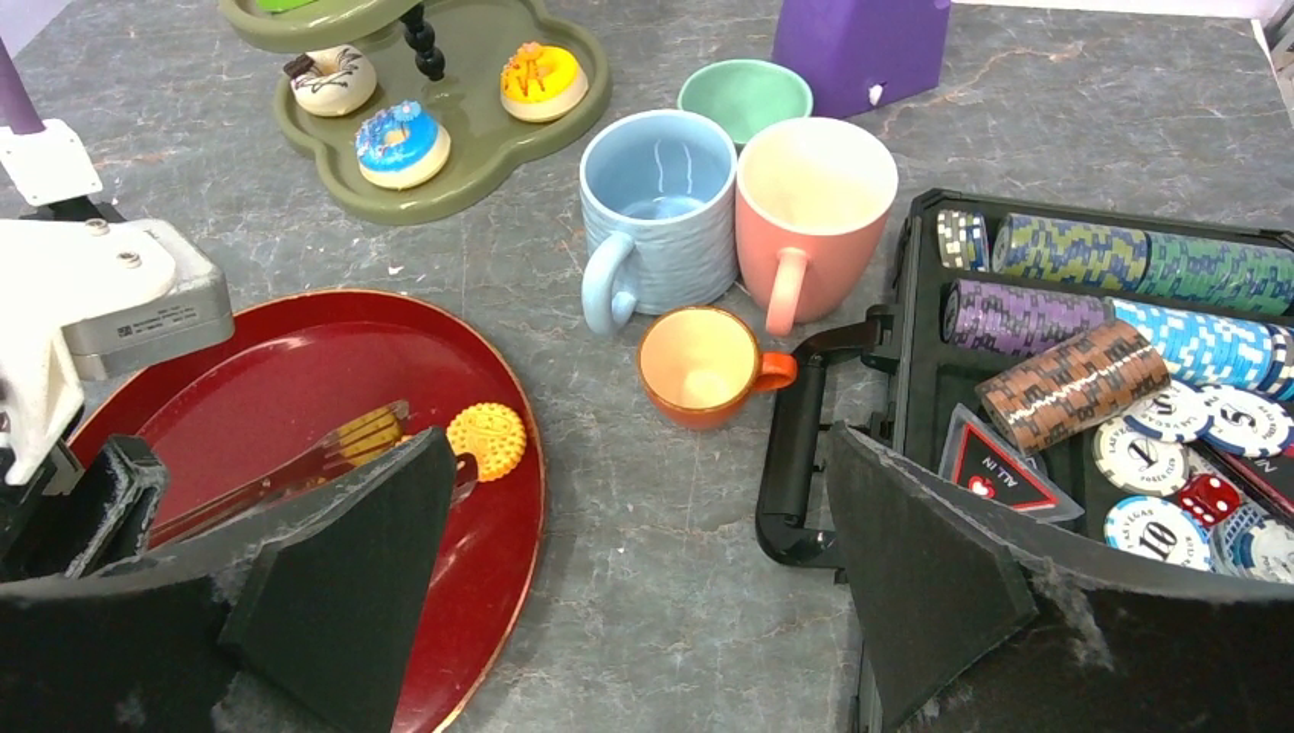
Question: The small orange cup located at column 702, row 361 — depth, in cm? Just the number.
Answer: 35

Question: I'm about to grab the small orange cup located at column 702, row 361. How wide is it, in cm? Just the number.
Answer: 7

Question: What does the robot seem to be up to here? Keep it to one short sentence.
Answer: It seems to be handling or tidying items on a tabletop, though the exact task isn't clear.

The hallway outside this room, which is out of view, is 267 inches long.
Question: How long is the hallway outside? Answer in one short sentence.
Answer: The hallway is 267 inches long.

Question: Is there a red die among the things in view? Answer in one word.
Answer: Yes

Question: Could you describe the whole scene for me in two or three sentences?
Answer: A dark gripper reaches over a grey, marble-patterned surface with a red round tray on the left and an open black case of poker chips on the right. Several colourful cups and a green bowl are grouped in the middle. Behind them are a purple object and a green tiered stand holding decorated donuts.

